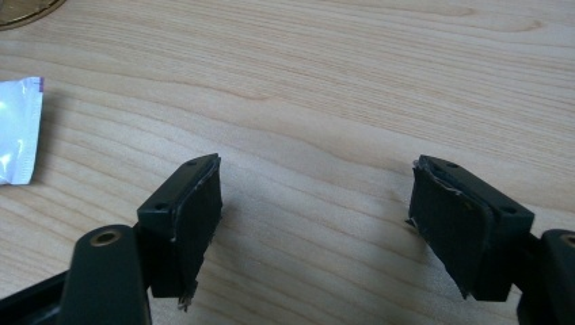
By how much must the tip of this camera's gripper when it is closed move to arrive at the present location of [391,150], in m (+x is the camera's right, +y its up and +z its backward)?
(0.033, 0.013, -0.006)

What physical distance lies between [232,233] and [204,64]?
0.084 m

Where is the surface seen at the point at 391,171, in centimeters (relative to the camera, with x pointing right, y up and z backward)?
(4.1, -0.3, -11.4)

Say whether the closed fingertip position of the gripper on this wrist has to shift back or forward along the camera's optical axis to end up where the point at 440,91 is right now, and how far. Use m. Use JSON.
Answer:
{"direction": "forward", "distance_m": 0.021}

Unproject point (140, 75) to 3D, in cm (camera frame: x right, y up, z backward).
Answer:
(-6.8, 4.1, -13.7)

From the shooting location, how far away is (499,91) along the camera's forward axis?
133mm

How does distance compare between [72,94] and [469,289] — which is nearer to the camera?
[469,289]

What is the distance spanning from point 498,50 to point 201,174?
0.513 feet

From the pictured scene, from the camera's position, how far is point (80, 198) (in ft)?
0.354

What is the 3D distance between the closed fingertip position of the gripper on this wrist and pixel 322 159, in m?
0.012

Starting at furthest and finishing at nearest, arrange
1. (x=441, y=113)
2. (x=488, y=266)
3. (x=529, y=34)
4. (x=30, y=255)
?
(x=529, y=34) → (x=441, y=113) → (x=30, y=255) → (x=488, y=266)

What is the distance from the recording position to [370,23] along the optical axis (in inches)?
6.08

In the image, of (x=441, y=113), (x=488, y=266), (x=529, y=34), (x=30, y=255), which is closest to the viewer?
(x=488, y=266)

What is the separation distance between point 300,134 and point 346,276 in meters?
0.057

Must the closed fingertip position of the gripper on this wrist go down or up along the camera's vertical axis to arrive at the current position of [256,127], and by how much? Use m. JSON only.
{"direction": "up", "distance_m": 0.023}

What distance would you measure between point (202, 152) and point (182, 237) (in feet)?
0.197

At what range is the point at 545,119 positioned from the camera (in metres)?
0.125

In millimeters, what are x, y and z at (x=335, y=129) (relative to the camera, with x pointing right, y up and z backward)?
(21, 14, -123)

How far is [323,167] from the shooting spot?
115mm

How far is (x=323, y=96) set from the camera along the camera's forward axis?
5.16 inches

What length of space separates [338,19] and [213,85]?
0.077m

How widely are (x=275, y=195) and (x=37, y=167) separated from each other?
3.71 inches

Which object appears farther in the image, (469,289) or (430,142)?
(430,142)

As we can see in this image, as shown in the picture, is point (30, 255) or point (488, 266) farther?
point (30, 255)

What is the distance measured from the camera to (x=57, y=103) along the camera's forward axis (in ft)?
0.423

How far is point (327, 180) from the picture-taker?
11.2cm

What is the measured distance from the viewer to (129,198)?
108 mm
